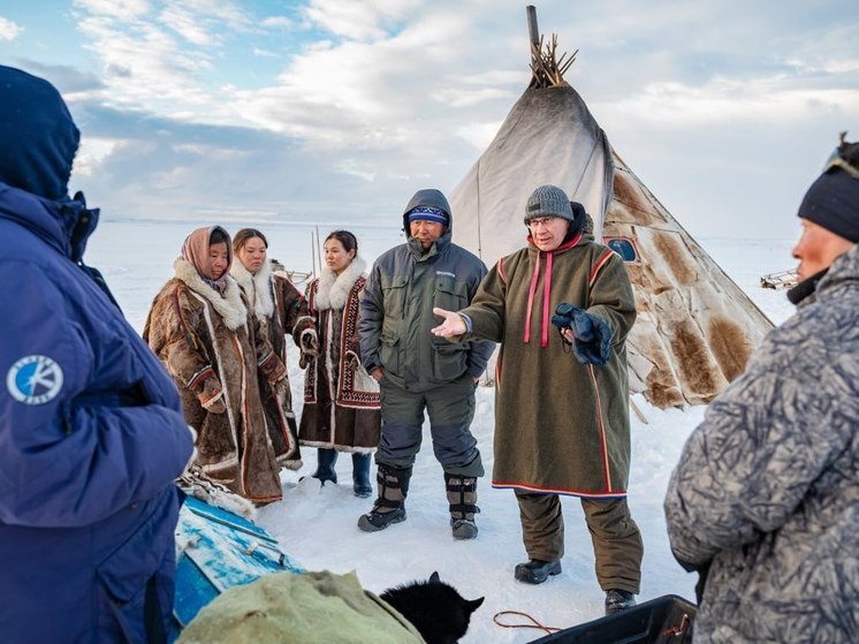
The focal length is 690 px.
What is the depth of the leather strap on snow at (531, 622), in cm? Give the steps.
Endpoints: (492, 620), (562, 629)
Real size ~ 28.6 cm
Apparent size = sqrt((562 - 492)**2 + (629 - 620)**2) = 71 px
Depth = focal length * real size / apparent size = 690 * 28.6 / 71 = 277.9 cm
